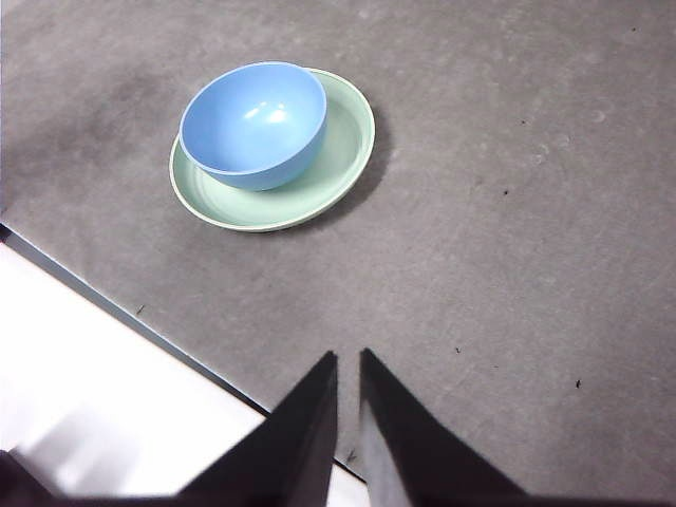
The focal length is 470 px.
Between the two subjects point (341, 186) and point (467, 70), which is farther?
point (467, 70)

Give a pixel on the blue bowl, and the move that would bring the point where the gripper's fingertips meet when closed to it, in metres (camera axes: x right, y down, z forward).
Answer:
(254, 123), offset (-0.093, -0.159, 0.354)

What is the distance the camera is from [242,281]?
40.8cm

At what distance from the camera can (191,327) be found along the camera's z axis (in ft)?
1.29

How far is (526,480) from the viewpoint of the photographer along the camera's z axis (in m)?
0.30

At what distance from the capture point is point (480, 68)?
1.593 feet

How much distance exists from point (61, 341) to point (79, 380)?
44 millimetres

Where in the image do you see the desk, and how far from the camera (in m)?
[528,210], 0.396 m

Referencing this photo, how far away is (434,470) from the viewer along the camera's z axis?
7.1 cm

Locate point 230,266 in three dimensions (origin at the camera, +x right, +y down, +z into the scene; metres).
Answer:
(-0.101, 0.013, 0.418)

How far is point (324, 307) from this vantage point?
38.3 cm

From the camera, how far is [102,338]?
1.331 ft

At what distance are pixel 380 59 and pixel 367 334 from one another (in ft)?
1.02

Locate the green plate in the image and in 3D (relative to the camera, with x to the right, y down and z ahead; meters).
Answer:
[343,147], at (-0.002, -0.099, 0.451)

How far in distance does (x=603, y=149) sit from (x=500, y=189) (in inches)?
3.80

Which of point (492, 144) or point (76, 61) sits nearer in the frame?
point (492, 144)

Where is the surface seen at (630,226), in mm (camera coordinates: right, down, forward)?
(222, -20, 375)

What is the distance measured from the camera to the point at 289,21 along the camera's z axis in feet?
1.90

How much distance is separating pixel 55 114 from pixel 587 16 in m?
0.60

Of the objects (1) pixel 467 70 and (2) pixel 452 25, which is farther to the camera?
(2) pixel 452 25
